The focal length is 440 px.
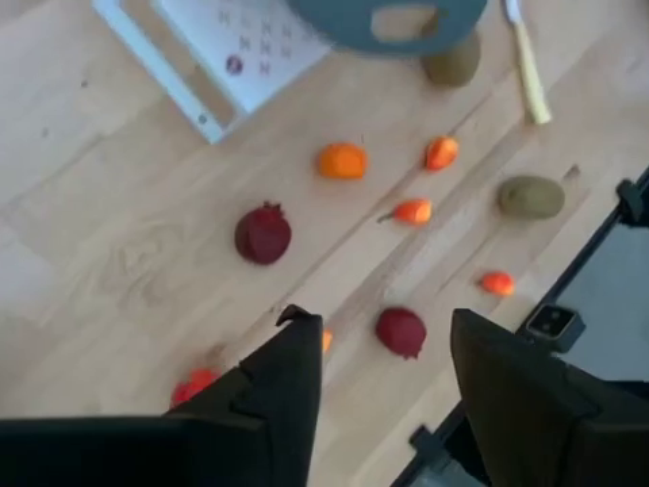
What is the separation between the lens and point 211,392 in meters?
0.066

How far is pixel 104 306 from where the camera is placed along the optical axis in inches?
13.58

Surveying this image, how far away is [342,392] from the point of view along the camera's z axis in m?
0.425

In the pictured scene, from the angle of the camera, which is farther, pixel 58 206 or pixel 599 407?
pixel 58 206

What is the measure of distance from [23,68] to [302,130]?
209 mm

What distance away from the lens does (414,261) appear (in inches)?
17.52

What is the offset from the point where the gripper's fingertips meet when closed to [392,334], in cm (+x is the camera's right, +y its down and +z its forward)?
(4.8, 6.4, 29.3)

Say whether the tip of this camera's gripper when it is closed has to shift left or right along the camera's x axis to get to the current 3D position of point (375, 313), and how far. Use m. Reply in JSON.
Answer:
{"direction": "right", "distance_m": 0.036}

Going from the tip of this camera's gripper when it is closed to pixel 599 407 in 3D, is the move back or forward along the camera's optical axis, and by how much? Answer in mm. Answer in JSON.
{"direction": "back", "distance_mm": 50}

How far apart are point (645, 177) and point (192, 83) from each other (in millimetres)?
586

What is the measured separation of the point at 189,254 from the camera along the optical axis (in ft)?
1.199

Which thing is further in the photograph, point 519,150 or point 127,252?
point 519,150

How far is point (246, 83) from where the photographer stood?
0.239 metres

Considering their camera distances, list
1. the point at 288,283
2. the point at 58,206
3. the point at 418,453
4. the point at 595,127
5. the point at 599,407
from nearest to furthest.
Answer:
the point at 599,407, the point at 58,206, the point at 288,283, the point at 418,453, the point at 595,127

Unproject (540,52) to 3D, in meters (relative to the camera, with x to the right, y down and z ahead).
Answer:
(0.248, -0.220, 0.490)

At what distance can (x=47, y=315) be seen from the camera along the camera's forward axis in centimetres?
33.2

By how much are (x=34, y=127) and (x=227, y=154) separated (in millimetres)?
137

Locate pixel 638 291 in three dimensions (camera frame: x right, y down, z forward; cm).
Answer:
(151.6, 23.1, 202.2)

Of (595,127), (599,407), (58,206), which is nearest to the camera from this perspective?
(599,407)

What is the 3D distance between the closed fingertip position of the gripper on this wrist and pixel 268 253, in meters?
0.246

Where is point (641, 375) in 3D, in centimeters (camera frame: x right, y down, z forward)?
(157.9, 65.6, 208.0)

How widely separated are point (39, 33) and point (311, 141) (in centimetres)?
21.4

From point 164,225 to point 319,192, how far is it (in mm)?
136

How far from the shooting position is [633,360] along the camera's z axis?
2044mm

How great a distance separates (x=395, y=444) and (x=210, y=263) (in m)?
0.269

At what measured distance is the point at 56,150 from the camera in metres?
0.327

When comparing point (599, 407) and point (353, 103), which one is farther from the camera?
point (353, 103)
